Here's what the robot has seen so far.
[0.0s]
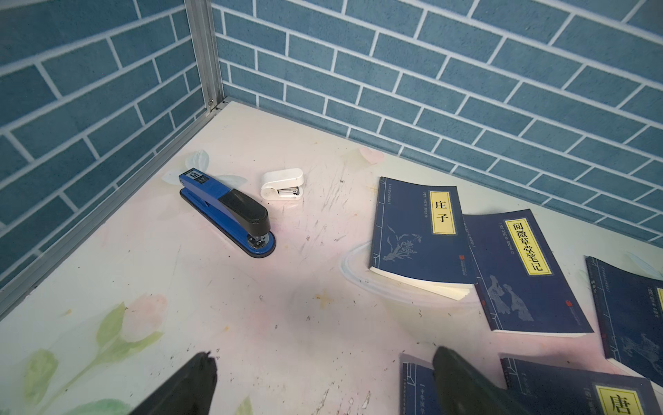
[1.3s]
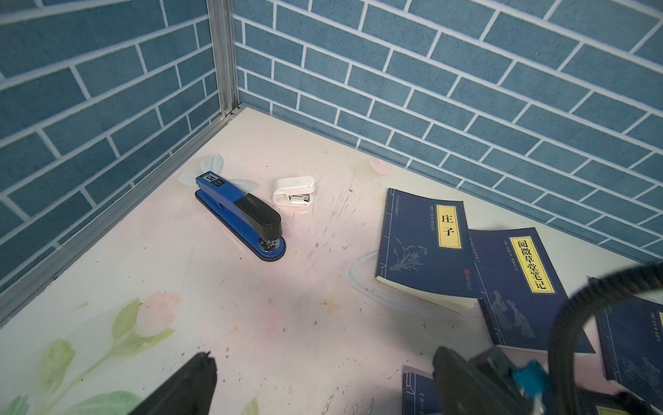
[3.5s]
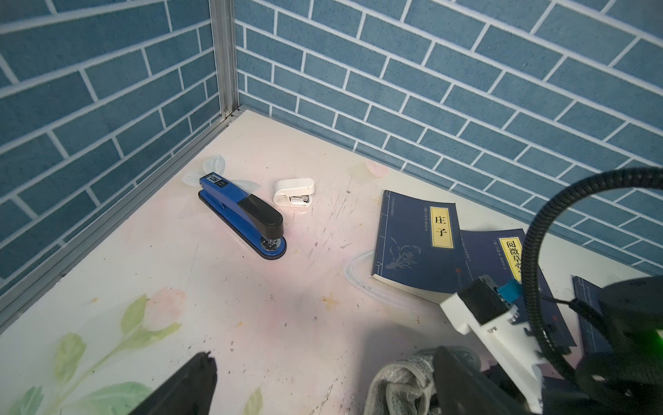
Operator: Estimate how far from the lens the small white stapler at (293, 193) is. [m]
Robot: approx. 0.361 metres
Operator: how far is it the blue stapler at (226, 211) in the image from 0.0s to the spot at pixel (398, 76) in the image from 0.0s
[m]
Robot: approx. 0.372 metres
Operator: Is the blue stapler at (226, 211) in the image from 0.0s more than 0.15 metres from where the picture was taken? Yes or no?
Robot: yes
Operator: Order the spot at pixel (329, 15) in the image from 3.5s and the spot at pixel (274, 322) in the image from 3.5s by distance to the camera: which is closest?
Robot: the spot at pixel (274, 322) in the image from 3.5s
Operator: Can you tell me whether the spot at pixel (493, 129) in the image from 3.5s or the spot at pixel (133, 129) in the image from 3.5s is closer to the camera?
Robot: the spot at pixel (133, 129) in the image from 3.5s
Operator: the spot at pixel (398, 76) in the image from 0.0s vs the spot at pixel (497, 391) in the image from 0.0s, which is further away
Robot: the spot at pixel (398, 76) in the image from 0.0s
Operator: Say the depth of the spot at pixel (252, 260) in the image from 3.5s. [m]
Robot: approx. 0.312 metres
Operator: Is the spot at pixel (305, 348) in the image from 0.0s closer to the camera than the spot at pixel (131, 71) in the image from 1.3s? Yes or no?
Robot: yes
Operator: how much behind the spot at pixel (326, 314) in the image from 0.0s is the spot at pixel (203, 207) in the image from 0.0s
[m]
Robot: approx. 0.043 metres
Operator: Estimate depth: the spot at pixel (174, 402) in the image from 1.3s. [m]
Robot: approx. 0.068 metres
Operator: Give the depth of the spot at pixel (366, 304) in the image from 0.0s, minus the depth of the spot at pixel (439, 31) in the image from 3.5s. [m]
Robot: -0.085 metres
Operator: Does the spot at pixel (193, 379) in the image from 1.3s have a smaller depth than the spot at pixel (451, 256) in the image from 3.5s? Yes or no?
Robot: yes
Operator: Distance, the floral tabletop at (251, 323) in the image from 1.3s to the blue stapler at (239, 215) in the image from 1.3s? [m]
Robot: approx. 0.120 metres
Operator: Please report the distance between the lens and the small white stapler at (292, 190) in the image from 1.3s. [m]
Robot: approx. 0.347 metres
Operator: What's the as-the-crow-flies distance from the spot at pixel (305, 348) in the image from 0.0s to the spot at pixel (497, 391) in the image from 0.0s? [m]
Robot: approx. 0.210 metres
